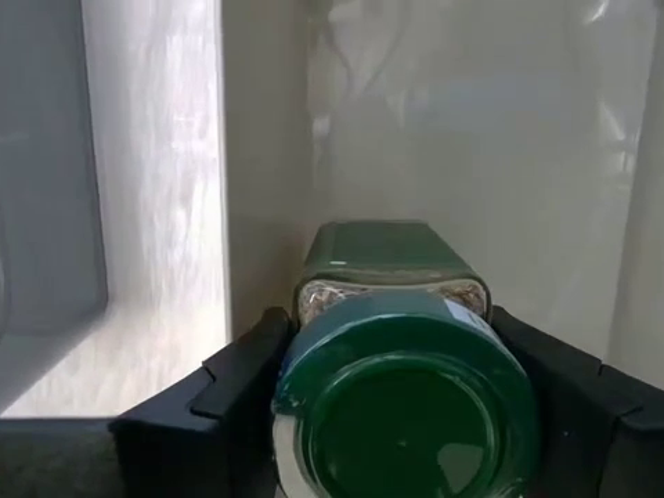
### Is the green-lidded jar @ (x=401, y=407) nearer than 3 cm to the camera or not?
no

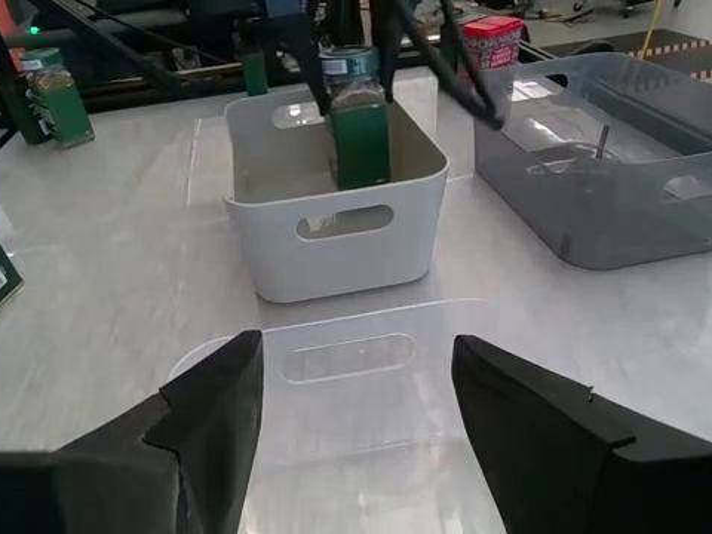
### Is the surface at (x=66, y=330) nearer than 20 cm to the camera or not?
no

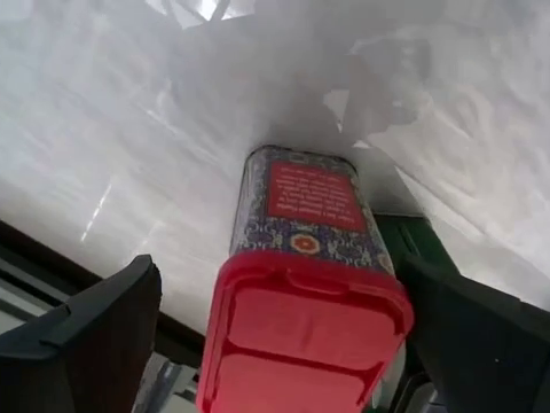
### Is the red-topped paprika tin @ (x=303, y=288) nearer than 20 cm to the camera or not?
yes

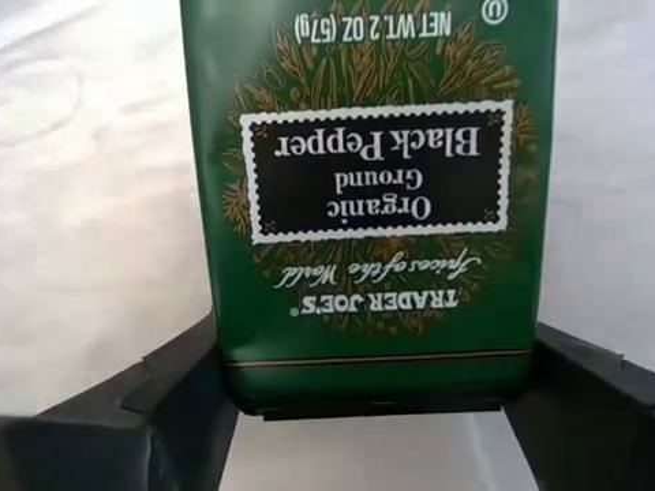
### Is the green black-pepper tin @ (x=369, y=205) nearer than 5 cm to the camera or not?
no

